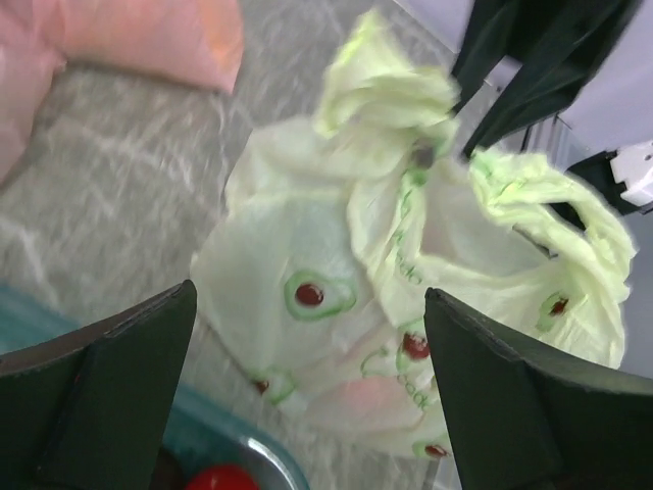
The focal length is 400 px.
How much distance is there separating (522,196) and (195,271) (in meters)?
0.27

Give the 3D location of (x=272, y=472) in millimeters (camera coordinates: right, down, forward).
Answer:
(-37, 159, 280)

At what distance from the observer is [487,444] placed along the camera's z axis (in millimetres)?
92

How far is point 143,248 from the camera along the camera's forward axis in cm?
36.7

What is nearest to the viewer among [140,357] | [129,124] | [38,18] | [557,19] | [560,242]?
[140,357]

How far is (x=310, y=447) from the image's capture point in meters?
0.37

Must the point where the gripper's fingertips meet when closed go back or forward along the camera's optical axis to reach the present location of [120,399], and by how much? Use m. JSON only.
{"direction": "back", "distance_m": 0.053}

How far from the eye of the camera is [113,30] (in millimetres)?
337

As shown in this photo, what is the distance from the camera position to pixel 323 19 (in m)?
0.57

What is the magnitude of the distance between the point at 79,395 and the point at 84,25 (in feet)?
1.18

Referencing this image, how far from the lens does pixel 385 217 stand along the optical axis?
0.27 m

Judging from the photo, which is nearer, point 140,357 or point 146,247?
point 140,357

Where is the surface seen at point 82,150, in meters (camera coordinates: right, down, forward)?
(-0.228, -0.091, 0.371)

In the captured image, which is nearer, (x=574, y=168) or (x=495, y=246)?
(x=495, y=246)

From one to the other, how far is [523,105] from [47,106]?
15.90 inches

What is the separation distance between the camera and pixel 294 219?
287mm

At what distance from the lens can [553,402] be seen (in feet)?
0.21

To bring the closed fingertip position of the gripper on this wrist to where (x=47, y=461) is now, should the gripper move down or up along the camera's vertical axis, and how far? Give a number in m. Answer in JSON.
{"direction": "down", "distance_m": 0.022}

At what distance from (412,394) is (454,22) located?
26.69 inches

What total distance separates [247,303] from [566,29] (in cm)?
27.2

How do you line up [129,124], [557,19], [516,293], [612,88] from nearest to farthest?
[557,19]
[516,293]
[129,124]
[612,88]

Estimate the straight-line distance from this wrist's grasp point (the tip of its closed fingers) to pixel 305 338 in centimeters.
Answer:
18.4

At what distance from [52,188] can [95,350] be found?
1.097 feet

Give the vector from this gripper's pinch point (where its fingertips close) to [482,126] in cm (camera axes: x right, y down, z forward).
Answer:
(9.3, -8.5, 7.0)

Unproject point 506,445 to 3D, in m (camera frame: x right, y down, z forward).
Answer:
(0.038, 0.041, 0.083)

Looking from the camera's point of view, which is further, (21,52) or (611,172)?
(611,172)

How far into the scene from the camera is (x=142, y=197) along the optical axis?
381 millimetres
